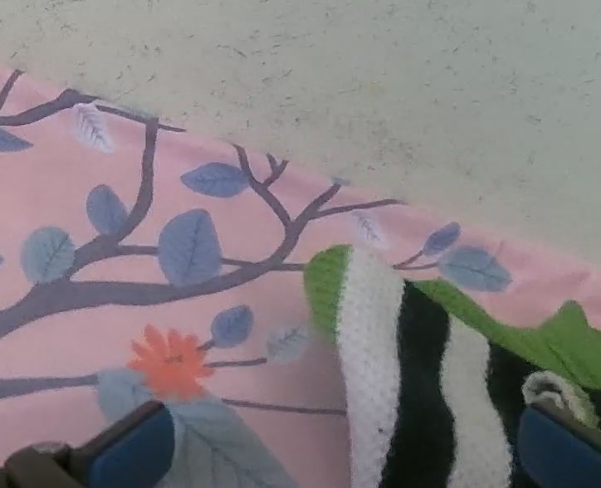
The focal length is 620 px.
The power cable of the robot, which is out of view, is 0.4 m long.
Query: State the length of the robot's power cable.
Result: The robot's power cable is 0.4 m long.
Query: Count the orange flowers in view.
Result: One orange flower
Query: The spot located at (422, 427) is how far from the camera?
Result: Looks like 15.8 centimeters.
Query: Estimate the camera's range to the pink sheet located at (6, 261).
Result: It's about 18.1 centimeters away.
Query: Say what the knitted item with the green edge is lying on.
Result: It is lying on pink fabric printed with branches and leaves.
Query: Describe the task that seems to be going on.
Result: The gripper seems to be handling or about to pick up a striped knitted item.
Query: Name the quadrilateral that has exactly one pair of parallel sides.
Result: A quadrilateral with exactly one pair of parallel sides is a trapezoid, also called a trapezium.
